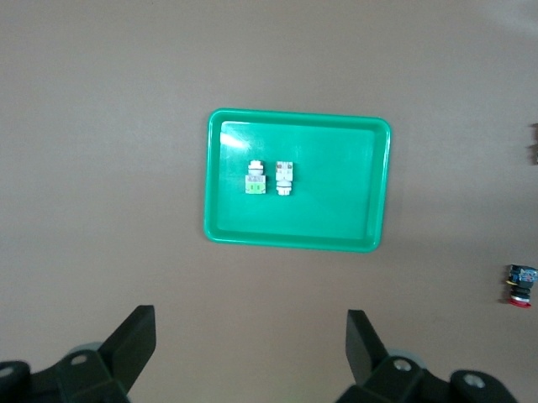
The green tray at pixel (x=331, y=211) — how wide is it in reality? Report lengths in inches. Tell me briefly.

Just about 13.3 inches.

